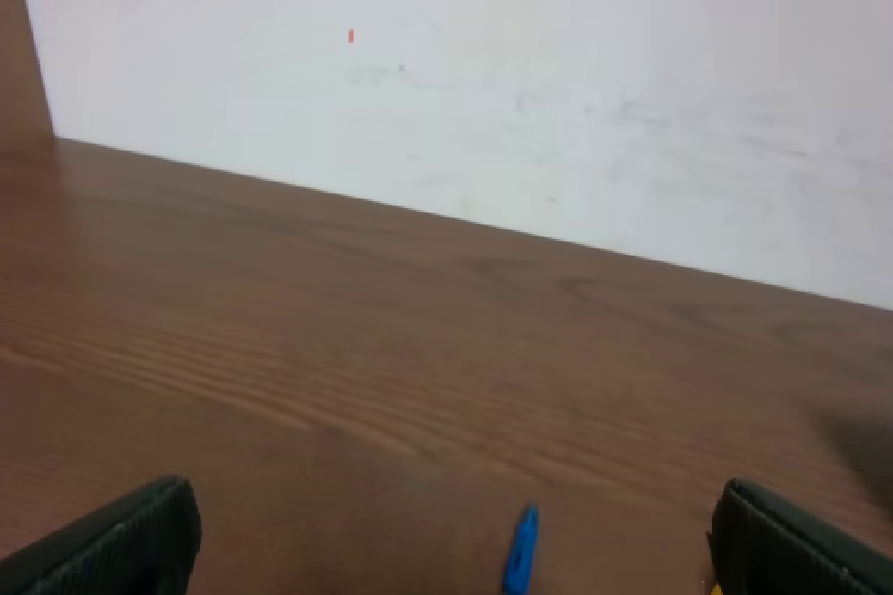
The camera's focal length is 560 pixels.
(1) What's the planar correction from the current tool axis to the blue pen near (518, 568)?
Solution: 3.3 cm right and 15.7 cm down
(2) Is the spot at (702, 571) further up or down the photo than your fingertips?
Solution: down
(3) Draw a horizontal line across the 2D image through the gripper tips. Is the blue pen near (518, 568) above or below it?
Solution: below
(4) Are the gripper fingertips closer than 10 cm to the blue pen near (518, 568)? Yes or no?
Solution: no
